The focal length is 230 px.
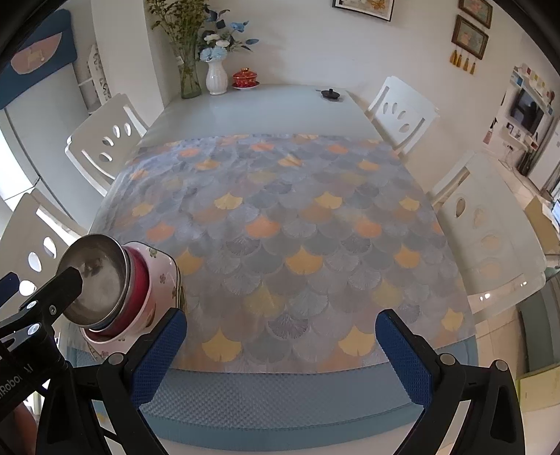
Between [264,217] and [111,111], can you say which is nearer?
[264,217]

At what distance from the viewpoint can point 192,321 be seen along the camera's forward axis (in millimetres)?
287

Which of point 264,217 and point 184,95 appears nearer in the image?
point 264,217

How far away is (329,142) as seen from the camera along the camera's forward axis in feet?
1.874

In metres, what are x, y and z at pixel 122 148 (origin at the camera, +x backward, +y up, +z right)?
(-0.601, 0.282, -0.531)

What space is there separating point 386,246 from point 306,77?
0.879 m

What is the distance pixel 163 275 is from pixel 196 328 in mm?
89

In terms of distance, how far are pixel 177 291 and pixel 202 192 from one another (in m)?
0.233

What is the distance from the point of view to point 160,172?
487mm

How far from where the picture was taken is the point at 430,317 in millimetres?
292

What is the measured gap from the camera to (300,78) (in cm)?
87.0

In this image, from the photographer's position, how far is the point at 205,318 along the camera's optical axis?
29.1 centimetres

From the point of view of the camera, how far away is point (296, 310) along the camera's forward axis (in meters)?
0.304

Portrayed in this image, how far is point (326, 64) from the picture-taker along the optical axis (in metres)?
0.813

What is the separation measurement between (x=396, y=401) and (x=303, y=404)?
5.44 inches

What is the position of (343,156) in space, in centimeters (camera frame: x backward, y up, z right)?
(-53.3, 17.9, 15.8)

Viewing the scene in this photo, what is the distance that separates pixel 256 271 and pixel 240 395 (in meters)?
0.185

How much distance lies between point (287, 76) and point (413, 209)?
0.814 meters

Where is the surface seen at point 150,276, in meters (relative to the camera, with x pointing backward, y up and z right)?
(-0.236, -0.056, -0.156)

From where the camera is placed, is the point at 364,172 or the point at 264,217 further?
the point at 364,172

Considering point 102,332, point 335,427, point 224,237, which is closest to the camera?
point 102,332

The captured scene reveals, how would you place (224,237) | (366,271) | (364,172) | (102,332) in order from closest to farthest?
(102,332)
(366,271)
(224,237)
(364,172)

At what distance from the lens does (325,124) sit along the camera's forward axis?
2.121 feet
